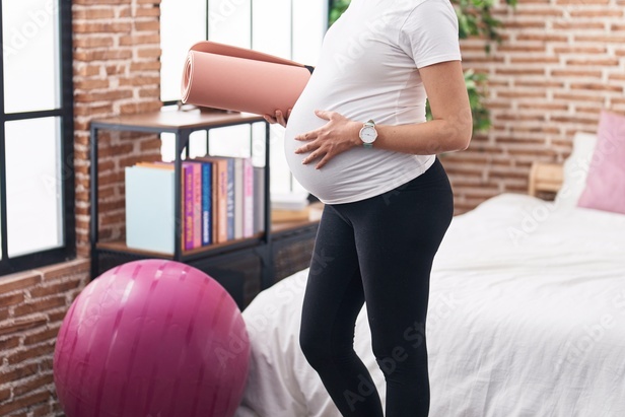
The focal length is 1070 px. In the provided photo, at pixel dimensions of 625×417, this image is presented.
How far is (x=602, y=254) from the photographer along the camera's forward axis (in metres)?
3.80

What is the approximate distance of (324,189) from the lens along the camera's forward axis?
8.04 feet

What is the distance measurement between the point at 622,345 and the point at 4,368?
6.58 feet

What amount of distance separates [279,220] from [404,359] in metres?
1.94

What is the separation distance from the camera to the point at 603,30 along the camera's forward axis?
5161 mm

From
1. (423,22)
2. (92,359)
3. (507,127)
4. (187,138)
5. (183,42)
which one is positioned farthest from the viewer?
(507,127)

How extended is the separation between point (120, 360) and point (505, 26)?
3.09m

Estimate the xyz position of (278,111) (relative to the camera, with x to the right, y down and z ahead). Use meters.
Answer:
(-0.09, -0.24, 2.67)

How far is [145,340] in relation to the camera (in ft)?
10.1

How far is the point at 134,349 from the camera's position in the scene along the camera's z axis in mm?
3078

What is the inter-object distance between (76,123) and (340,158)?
1686 millimetres

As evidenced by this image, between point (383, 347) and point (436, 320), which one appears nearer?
point (383, 347)

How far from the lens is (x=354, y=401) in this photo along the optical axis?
264cm

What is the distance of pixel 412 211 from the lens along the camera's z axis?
2.39 meters

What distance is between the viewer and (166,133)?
4.00 metres

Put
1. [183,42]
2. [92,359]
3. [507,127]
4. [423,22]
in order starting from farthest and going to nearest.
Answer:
[507,127] → [183,42] → [92,359] → [423,22]

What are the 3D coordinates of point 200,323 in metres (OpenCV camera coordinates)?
(-0.33, 0.34, 3.17)

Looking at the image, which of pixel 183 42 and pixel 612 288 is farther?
pixel 183 42

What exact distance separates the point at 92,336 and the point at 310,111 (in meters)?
1.09

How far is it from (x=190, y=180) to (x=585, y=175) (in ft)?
6.73

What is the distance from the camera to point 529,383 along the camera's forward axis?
301cm

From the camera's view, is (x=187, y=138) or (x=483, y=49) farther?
(x=483, y=49)

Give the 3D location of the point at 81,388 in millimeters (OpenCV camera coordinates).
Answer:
(-674, 524, 3138)
